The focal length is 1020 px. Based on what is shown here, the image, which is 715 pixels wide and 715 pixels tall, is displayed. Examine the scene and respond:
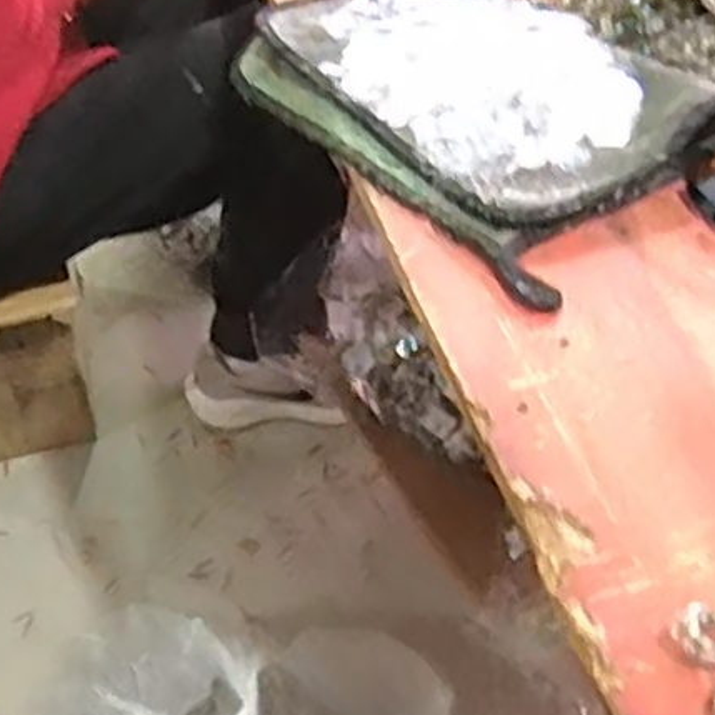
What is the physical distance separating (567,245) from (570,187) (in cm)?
3.6

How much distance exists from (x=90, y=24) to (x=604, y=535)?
73.0cm

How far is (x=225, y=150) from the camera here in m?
0.89

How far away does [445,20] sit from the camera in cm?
66.7

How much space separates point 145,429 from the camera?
1136 mm

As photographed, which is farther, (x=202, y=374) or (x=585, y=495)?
(x=202, y=374)

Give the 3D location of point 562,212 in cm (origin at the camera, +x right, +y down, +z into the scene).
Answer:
(10.3, -7.3, 51.4)

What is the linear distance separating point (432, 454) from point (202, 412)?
0.36 meters

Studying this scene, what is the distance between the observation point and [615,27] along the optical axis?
2.155 ft

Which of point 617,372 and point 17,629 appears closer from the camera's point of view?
point 617,372

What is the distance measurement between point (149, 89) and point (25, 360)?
32.7cm

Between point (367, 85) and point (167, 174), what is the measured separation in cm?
32.6

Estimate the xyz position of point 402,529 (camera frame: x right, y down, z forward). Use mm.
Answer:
(45, 172, 1048)

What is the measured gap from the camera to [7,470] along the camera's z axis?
111.5cm

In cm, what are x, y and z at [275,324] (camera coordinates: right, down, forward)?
(-6.9, -2.8, 85.3)

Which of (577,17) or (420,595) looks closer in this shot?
(577,17)

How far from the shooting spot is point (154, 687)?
661 millimetres

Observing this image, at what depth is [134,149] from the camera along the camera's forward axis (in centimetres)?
86.8

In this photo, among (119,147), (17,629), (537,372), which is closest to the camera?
(537,372)

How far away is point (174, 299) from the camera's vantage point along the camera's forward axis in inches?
53.77

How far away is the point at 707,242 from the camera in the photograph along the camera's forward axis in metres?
0.52

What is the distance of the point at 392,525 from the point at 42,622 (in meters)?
0.35

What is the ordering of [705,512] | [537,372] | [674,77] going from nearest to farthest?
[705,512] → [537,372] → [674,77]
